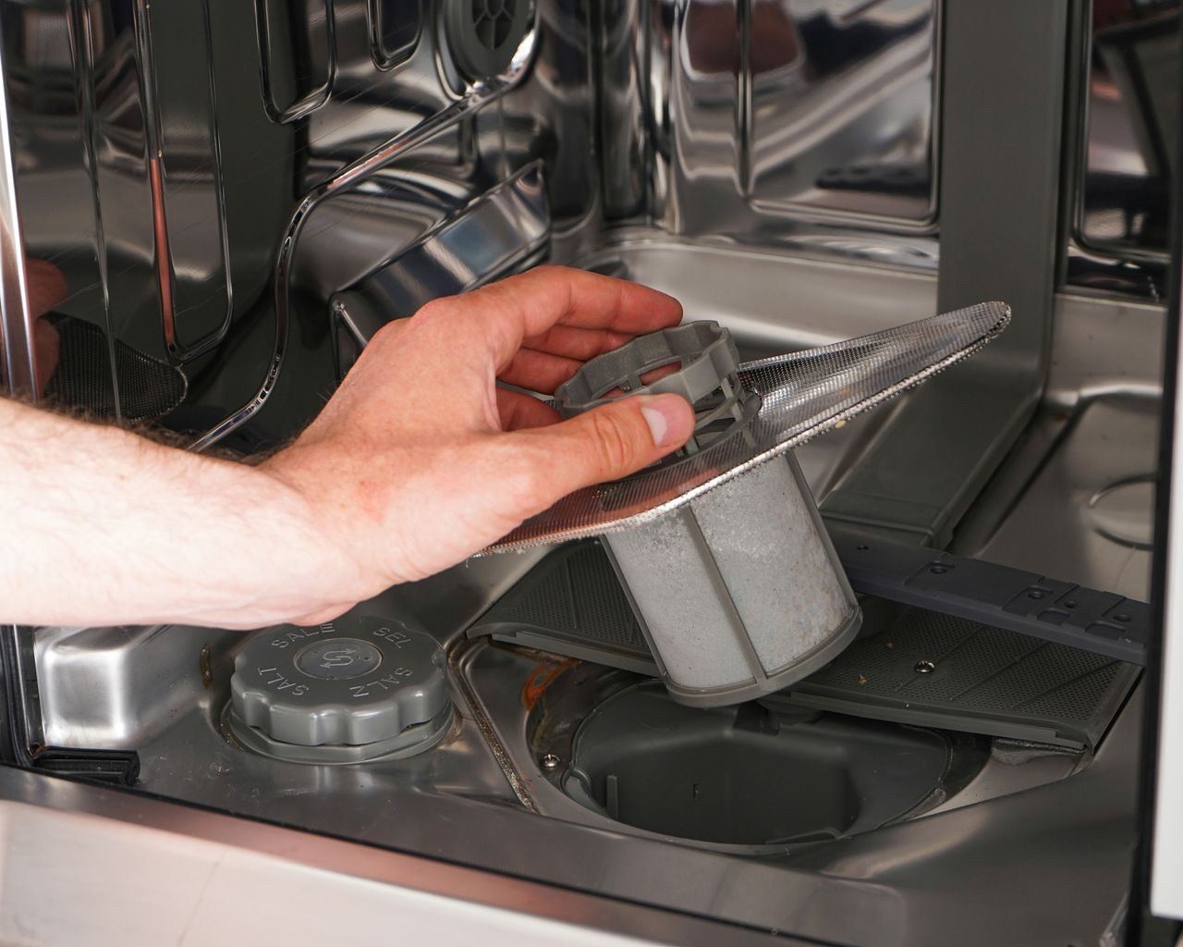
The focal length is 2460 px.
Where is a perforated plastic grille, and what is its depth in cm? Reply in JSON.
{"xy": [869, 660], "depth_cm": 88.6}
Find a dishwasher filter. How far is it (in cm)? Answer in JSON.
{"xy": [774, 419], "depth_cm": 78.6}
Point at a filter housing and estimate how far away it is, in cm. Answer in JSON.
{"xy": [723, 542], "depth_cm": 79.8}
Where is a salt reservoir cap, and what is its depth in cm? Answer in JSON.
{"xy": [340, 682], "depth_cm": 85.3}
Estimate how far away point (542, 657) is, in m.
0.920
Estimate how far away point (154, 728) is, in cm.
85.1
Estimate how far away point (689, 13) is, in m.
1.101
